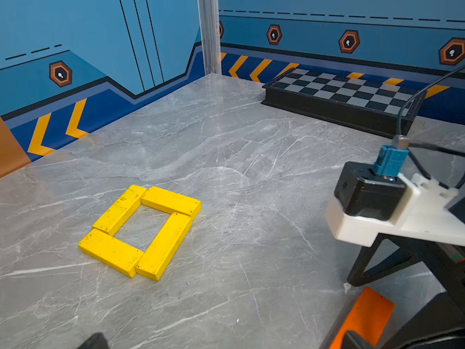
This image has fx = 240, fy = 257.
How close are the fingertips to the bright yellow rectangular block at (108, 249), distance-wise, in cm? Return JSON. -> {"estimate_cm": 25.8}
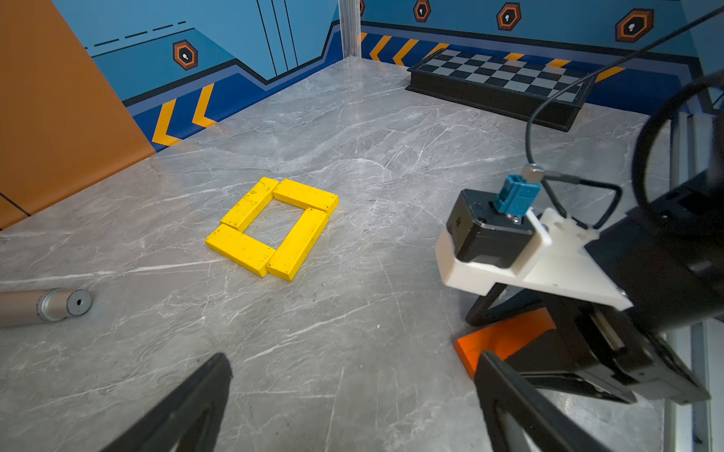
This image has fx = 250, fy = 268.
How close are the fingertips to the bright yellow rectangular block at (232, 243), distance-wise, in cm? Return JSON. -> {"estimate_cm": 25.2}
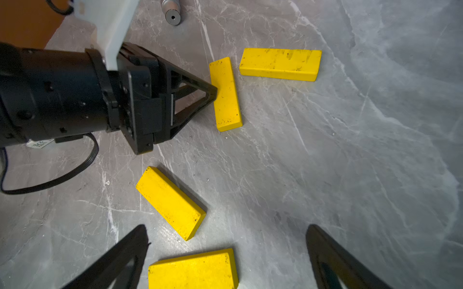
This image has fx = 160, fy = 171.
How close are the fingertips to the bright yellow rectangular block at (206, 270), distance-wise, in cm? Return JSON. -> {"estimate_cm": 9.2}
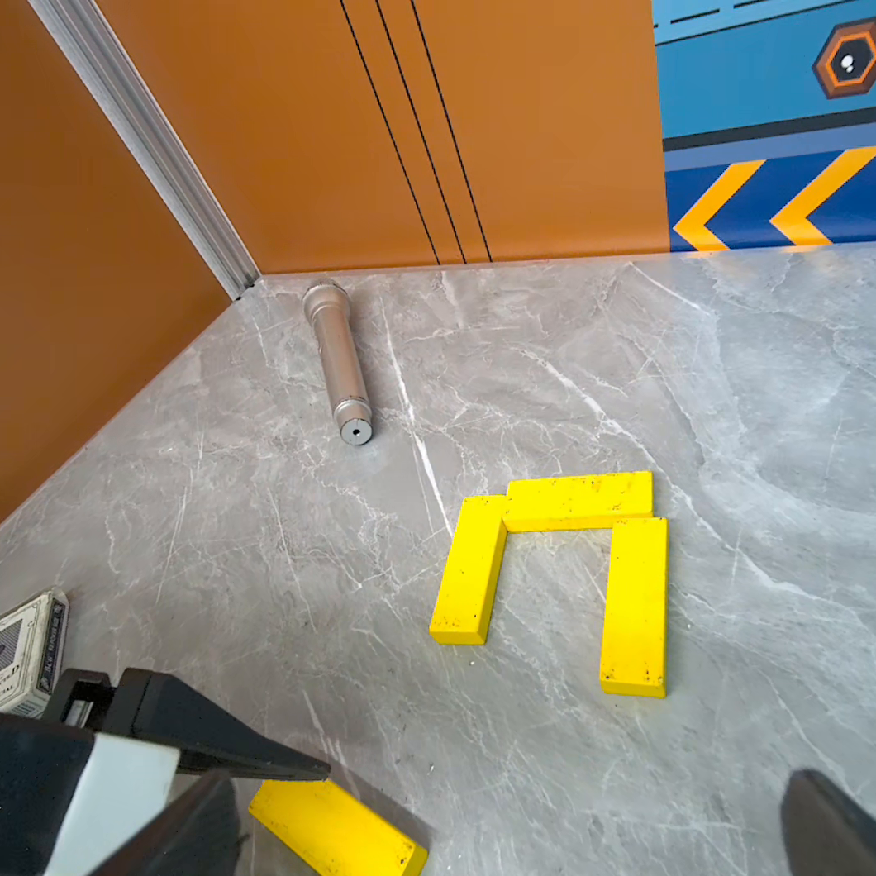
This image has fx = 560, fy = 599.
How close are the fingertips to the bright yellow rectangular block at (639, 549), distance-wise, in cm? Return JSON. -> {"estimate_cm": 21.8}
